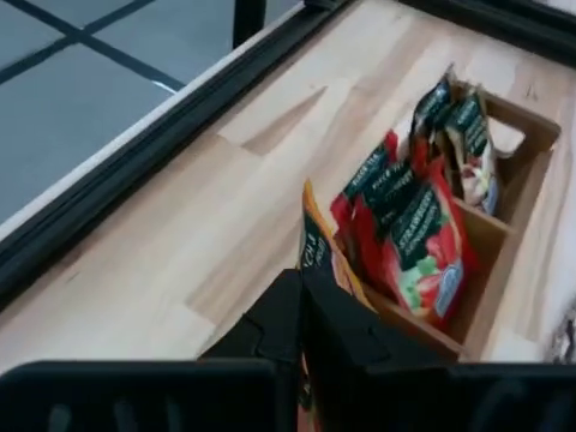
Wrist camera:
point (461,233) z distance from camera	198 millimetres
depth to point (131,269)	218 millimetres
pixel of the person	Not in this picture
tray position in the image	(515,156)
